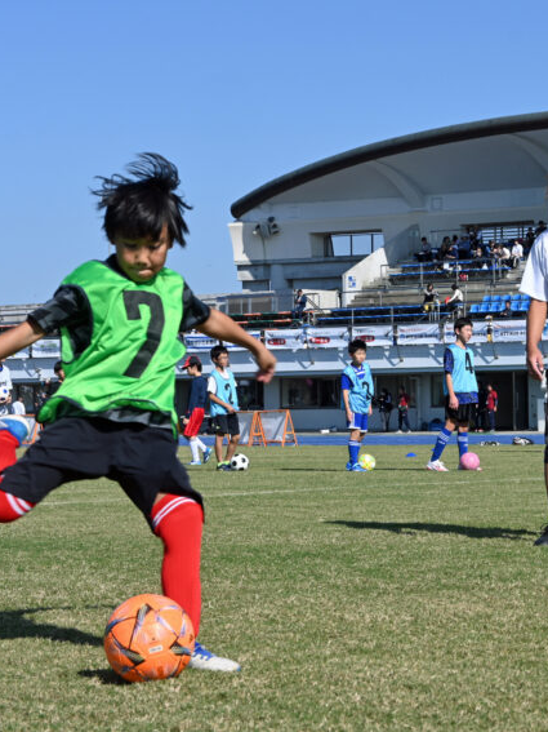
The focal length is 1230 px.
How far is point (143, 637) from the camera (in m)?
4.004
